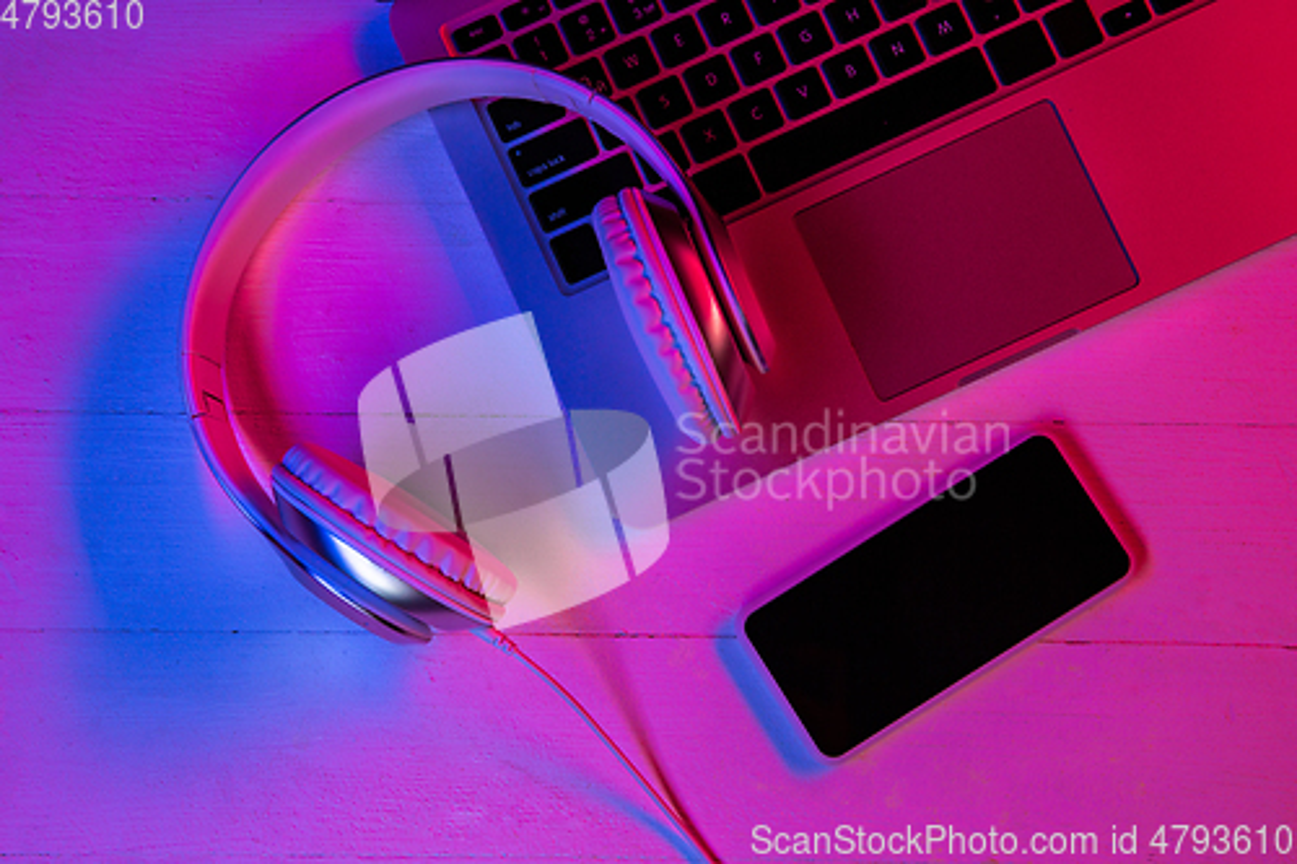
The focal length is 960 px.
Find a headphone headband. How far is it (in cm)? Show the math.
Pixel: (297, 175)
Endpoints: (188, 403), (582, 86)
Span in the image = √((582 − 188)² + (403 − 86)²) = 506 px
Actual span ≈ 18.0 cm
Depth = focal length × actual span ÷ span in the image = 960 × 18.0 ÷ 506 = 34.2 cm
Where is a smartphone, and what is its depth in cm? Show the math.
Pixel: (935, 598)
Endpoints: (779, 691), (1090, 499)
Span in the image = √((1090 − 779)² + (691 − 499)²) = 365 px
Actual span ≈ 14.4 cm
Depth = focal length × actual span ÷ span in the image = 960 × 14.4 ÷ 365 = 37.9 cm
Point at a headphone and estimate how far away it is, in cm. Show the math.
Pixel: (338, 491)
Endpoints: (245, 512), (675, 164)
Span in the image = √((675 − 245)² + (512 − 164)²) = 553 px
Actual span ≈ 17.9 cm
Depth = focal length × actual span ÷ span in the image = 960 × 17.9 ÷ 553 = 31.1 cm
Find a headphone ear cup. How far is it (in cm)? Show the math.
Pixel: (667, 304)
Endpoints: (623, 190), (725, 434)
Span in the image = √((725 − 623)² + (434 − 190)²) = 264 px
Actual span ≈ 8.1 cm
Depth = focal length × actual span ÷ span in the image = 960 × 8.1 ÷ 264 = 29.5 cm
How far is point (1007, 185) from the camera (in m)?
0.361
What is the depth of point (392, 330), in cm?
38.5
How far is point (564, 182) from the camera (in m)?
0.349
